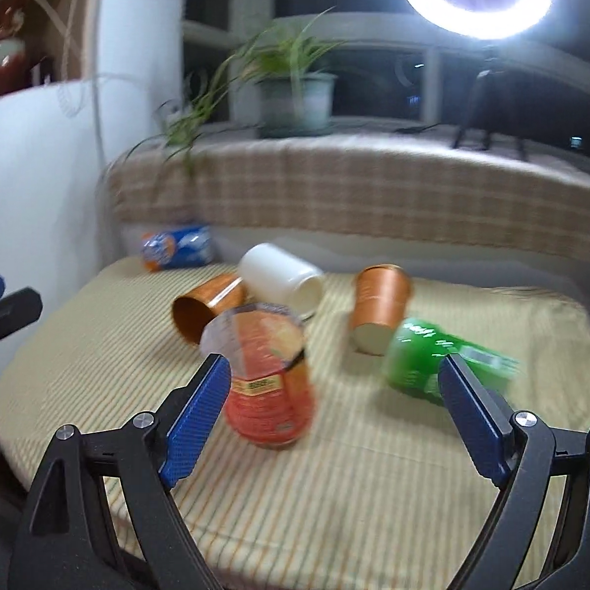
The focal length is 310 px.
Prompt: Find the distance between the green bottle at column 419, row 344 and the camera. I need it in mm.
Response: 254 mm.

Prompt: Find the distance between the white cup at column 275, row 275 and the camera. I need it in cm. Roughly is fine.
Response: Estimated at 35 cm.

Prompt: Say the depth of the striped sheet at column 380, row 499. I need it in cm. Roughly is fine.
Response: 19 cm.

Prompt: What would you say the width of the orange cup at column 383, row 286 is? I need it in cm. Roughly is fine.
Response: Looks like 5 cm.

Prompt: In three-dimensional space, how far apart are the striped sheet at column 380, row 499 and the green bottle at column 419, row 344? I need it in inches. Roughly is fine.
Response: Looks like 5 in.

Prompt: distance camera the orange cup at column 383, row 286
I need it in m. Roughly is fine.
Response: The camera is 0.33 m from the orange cup at column 383, row 286.

